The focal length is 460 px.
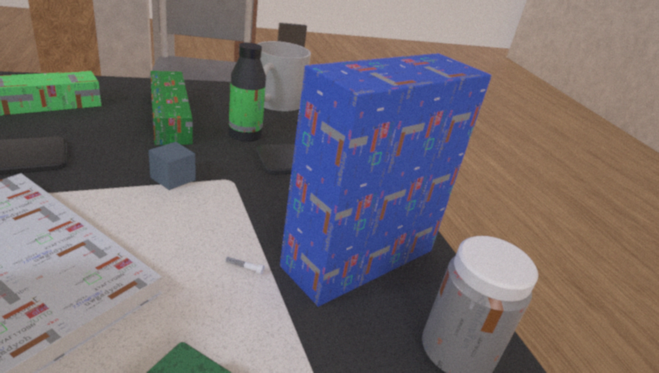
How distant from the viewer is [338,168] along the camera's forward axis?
33.5 centimetres

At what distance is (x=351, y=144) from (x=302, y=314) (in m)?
0.162

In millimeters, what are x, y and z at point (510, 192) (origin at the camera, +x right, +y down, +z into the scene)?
(995, 32, 2515)

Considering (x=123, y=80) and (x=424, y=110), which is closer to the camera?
(x=424, y=110)

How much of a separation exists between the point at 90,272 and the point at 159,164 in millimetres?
169

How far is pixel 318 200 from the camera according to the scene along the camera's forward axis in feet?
1.196

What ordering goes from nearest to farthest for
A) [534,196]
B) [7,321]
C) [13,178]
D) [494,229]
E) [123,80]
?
[7,321]
[13,178]
[123,80]
[494,229]
[534,196]

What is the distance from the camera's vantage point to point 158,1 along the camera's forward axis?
2043 millimetres

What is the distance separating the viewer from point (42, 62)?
235.1cm

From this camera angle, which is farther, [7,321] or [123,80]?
[123,80]

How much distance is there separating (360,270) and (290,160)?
0.755 ft

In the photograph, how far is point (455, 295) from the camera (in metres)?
0.331

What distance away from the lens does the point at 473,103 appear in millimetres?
398

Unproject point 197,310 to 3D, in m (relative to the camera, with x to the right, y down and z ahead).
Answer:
(-0.109, 0.103, 0.379)

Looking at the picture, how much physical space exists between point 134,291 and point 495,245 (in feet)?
0.928

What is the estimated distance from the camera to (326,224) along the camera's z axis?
363mm

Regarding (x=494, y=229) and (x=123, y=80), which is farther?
(x=494, y=229)

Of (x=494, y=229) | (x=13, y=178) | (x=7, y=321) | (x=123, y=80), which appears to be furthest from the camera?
(x=494, y=229)

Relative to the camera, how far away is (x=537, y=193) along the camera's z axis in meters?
2.556

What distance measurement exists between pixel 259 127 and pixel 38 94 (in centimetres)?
29.8

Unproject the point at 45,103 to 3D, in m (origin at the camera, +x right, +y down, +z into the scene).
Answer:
(-0.391, -0.114, 0.628)

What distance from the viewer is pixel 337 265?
38.9 centimetres

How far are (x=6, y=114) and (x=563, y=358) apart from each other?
5.571 feet
